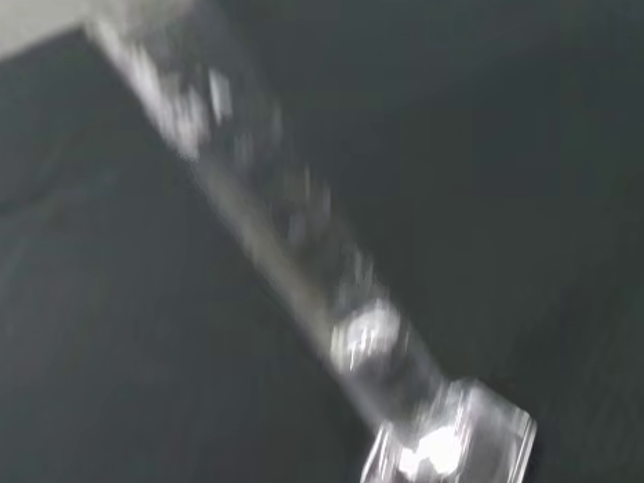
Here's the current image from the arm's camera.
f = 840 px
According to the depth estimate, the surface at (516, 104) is 0.438 metres from the camera.
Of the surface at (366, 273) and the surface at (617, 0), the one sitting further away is the surface at (617, 0).
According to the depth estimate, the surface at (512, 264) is 0.354 metres from the camera.
